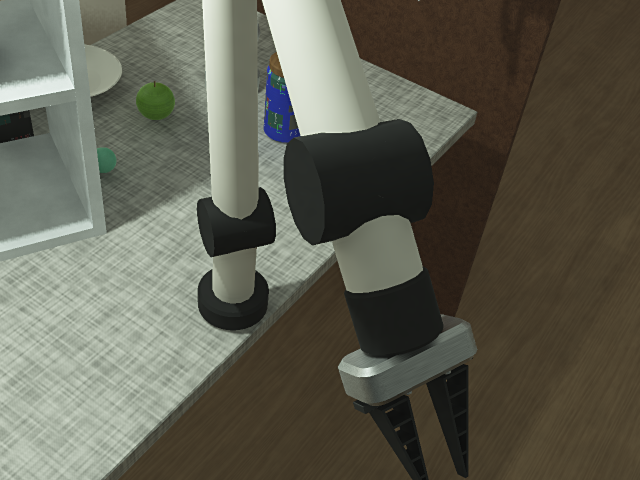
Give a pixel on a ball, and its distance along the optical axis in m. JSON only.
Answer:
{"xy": [106, 159], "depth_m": 1.243}

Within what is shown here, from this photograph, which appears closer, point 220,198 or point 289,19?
point 289,19

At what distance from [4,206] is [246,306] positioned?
398 millimetres

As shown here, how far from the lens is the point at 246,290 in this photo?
1054mm

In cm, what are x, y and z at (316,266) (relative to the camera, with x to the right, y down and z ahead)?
(-0.5, 3.8, 117.2)

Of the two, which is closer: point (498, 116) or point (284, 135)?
point (284, 135)

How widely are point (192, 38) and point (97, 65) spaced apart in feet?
0.67

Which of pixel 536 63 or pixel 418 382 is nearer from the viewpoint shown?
pixel 418 382

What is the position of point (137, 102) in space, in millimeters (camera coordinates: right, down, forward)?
(-302, -227, 1348)

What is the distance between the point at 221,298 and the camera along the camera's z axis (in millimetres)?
1060

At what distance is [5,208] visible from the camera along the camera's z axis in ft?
3.83

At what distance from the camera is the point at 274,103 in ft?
4.31

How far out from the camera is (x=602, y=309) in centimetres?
234.7

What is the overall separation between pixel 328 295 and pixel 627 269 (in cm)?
93.3

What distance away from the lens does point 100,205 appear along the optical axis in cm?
113.6

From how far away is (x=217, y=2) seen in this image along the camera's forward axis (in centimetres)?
80.8

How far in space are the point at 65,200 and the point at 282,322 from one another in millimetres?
1077

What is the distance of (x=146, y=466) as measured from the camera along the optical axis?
6.092 feet
